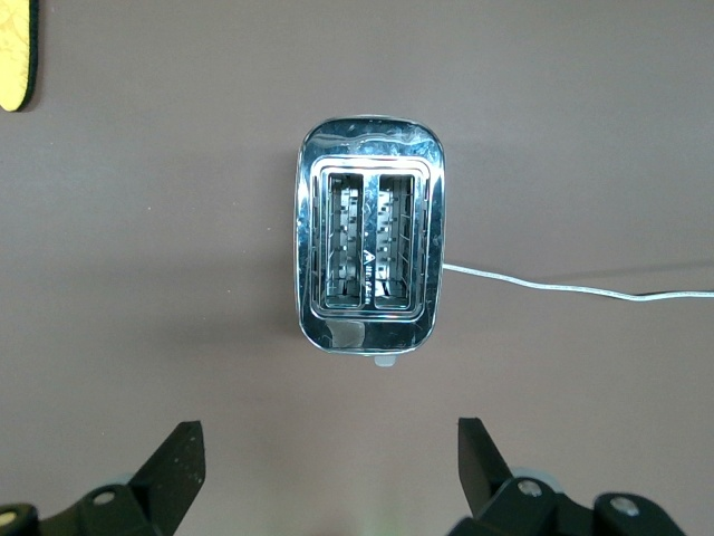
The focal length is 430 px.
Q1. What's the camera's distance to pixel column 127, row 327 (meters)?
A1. The depth is 0.640 m.

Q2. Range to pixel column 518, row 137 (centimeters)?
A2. 60.7 cm from the camera.

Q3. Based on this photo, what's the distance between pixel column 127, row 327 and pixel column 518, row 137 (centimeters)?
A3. That's roughly 63.3 cm.

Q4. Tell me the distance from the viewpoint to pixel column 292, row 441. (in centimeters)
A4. Estimated at 67.3 cm.

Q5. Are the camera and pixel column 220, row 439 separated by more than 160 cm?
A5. no

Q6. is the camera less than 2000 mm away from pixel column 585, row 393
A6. yes

